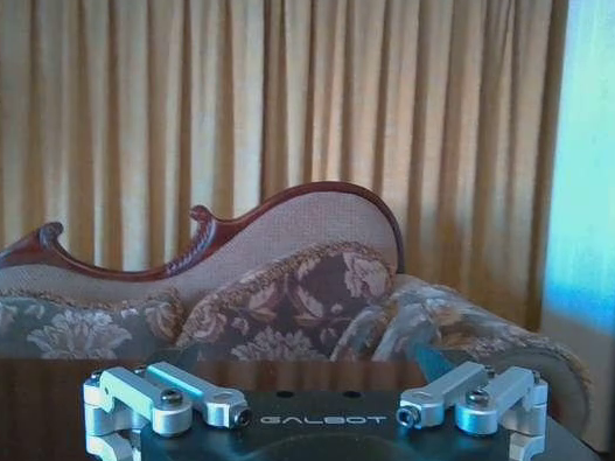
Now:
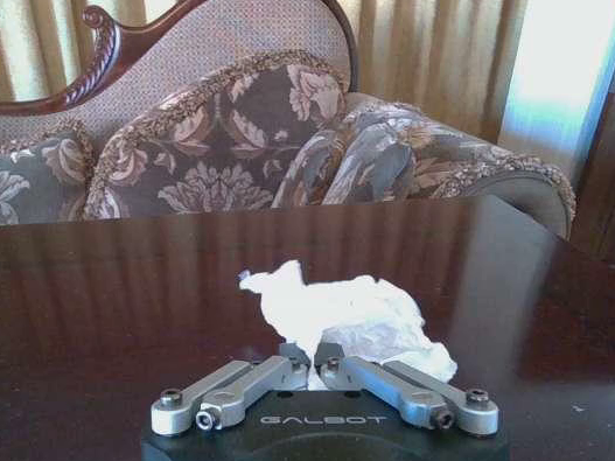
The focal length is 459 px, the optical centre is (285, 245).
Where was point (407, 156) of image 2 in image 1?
[433, 332]
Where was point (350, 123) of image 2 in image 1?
[396, 300]
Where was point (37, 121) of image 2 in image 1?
[144, 287]
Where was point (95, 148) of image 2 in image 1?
[185, 311]
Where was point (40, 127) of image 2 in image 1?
[145, 292]
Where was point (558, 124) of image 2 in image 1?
[593, 307]
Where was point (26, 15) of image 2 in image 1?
[144, 207]
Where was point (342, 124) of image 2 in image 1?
[389, 301]
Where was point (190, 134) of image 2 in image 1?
[262, 304]
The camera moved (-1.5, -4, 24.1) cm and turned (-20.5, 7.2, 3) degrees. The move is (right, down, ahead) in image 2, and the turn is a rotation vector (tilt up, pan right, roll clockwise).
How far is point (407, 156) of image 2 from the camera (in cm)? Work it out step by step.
Match in image 1: (433, 332)
Lens distortion: small
Corrected for the turn = (433, 332) rotated by (20.5, -7.2, -3) degrees = (371, 160)
Shift in x = 371 − 407 = -36 px
Pixels from centre = 371 − 285 = 86 px
Depth = (focal length × move right − pixels from centre × move ahead) / shift = (459 × (-1.5) − 86 × 24.1) / (-36) = (-688.5 − 2072.6) / (-36) = -2761.1 / (-36) = 76.7 cm
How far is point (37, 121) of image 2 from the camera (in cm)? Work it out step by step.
Match in image 1: (144, 287)
Lens distortion: small
Corrected for the turn = (144, 287) rotated by (20.5, -7.2, -3) degrees = (70, 127)
Shift in x = 70 − 37 = 33 px
Pixels from centre = 70 − 285 = -215 px
Depth = (focal length × move right − pixels from centre × move ahead) / shift = (459 × (-1.5) − (-215) × 24.1) / 33 = (-688.5 − (-5181.5)) / 33 = 4493 / 33 = 136.2 cm
